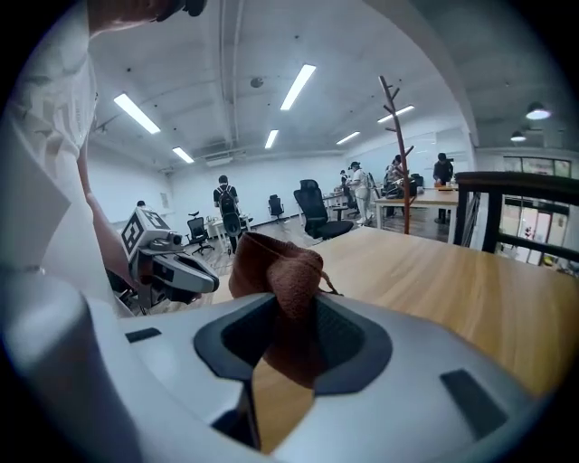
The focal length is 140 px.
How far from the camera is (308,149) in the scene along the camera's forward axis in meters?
5.433

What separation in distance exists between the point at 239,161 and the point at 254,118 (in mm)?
1792

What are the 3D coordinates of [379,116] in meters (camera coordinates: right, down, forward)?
(3.092, -4.010, 3.558)

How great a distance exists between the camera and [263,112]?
10.165ft

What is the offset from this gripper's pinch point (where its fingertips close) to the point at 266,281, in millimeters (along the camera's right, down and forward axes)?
(-15, -8, 3)

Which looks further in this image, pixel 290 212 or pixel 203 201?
pixel 290 212

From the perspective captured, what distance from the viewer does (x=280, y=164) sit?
5.211 metres

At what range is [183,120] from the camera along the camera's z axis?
2160mm

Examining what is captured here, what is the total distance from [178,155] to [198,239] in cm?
281.8

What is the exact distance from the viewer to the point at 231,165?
15.054ft

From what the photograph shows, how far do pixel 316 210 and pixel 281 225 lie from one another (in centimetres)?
312.1

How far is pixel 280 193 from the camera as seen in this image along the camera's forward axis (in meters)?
5.398

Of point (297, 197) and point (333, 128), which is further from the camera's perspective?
point (333, 128)

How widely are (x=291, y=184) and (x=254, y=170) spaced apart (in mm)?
1595

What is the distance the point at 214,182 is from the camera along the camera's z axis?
4477 mm

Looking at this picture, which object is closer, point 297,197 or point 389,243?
point 389,243

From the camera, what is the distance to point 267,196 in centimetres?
525.7

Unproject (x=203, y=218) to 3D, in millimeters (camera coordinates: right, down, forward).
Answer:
(-2663, -297, 3631)

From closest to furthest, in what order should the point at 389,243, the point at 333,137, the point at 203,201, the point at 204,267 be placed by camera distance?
the point at 204,267
the point at 389,243
the point at 203,201
the point at 333,137

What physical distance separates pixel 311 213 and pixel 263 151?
4.444 m

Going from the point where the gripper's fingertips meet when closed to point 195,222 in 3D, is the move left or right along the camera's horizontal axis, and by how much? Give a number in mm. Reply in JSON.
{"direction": "left", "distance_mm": 2836}

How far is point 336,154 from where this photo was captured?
5.988 metres

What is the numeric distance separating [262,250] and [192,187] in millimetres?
5643

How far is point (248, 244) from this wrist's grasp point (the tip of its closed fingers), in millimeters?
52

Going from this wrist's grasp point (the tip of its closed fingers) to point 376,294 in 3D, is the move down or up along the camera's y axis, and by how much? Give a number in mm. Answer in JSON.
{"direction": "down", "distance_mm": 104}

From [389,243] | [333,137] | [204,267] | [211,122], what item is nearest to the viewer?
[204,267]

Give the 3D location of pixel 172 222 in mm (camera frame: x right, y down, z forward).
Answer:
(-4307, -229, 3958)
